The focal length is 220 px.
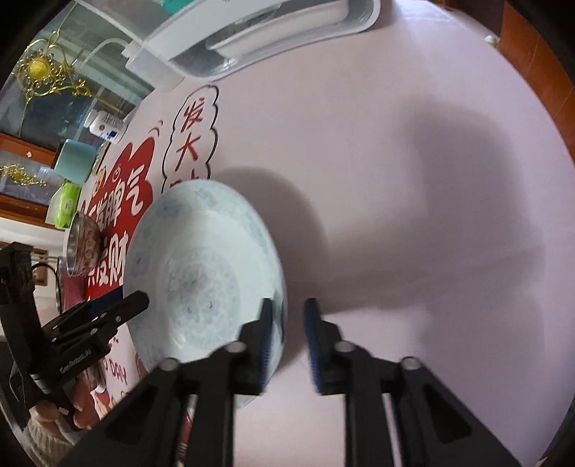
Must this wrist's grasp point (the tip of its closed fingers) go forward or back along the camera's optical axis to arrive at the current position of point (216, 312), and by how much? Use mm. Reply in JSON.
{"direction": "forward", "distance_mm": 25}

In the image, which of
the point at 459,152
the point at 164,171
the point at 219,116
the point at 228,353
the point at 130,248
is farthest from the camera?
the point at 164,171

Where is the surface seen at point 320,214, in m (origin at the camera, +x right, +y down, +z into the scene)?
(0.021, -0.021, 0.141)

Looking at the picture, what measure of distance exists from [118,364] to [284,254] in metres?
0.332

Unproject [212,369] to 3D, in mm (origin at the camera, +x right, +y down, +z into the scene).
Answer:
(-27, 43, 66)

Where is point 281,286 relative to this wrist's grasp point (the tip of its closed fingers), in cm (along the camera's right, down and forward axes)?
(-0.5, -1.5, -1.2)

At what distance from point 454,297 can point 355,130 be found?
0.430 ft

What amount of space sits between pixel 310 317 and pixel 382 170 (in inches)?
4.00

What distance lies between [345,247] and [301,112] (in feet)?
0.383

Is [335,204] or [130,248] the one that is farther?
[130,248]

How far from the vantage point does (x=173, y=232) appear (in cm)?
17.3

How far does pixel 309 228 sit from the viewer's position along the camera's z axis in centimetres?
14.2

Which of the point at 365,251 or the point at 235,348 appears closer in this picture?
the point at 235,348

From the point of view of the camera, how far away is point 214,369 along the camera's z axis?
6.6 centimetres

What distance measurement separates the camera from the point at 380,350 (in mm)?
115

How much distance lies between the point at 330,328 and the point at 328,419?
92mm

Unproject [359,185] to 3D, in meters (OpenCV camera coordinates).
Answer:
(0.046, -0.040, 0.133)

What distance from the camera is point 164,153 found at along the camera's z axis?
0.225 m

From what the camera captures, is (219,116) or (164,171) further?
(164,171)

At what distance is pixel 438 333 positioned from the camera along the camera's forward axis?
0.102m

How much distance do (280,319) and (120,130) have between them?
1.584ft

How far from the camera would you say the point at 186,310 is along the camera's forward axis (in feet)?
0.548

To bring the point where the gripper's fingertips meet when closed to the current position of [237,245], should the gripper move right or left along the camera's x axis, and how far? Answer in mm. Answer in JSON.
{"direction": "left", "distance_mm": 37}

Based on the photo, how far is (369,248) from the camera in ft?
0.414

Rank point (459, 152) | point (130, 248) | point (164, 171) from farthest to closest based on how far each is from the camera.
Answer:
point (164, 171) → point (130, 248) → point (459, 152)

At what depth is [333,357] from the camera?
0.231 ft

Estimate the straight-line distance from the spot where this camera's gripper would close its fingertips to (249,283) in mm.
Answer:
34
